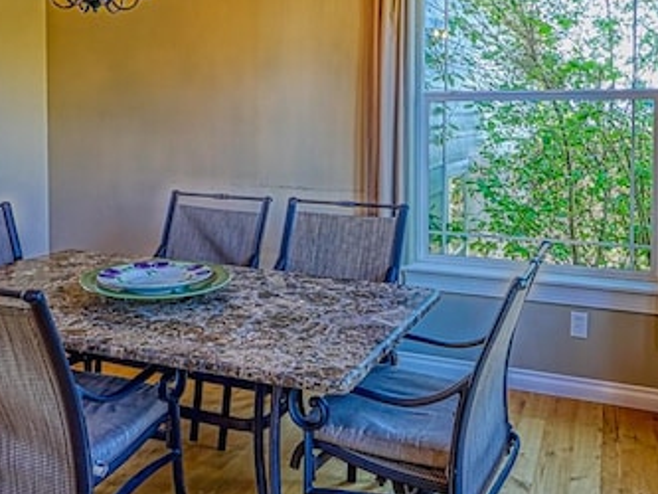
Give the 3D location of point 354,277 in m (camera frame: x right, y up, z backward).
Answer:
(0.10, -0.12, -3.21)

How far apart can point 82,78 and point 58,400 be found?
3453 mm

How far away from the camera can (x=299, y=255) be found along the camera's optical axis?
331 centimetres

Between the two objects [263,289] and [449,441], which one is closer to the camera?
[449,441]

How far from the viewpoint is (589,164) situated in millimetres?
3855

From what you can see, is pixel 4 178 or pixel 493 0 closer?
pixel 493 0

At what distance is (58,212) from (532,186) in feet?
9.22

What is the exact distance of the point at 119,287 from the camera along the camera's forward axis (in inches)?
98.6

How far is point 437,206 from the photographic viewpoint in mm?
4164

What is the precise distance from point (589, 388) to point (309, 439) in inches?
83.0

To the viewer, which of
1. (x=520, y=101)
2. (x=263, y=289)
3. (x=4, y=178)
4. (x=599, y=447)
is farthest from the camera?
(x=4, y=178)

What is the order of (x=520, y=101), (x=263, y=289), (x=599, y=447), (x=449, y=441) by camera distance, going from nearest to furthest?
(x=449, y=441), (x=263, y=289), (x=599, y=447), (x=520, y=101)

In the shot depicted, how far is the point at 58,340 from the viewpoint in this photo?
1726 millimetres

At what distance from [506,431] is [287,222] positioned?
4.66 feet

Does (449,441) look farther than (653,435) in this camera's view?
No

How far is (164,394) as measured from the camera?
7.48ft

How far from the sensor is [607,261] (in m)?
3.87

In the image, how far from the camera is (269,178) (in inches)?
173

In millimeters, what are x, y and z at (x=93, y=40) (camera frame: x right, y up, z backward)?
(-1372, 1202, -4808)

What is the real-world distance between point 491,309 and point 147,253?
2.00 metres

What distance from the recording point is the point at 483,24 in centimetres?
398

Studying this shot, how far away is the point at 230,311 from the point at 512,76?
2123mm

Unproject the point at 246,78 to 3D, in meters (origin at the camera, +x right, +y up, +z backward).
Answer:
(-0.44, 0.89, -4.39)
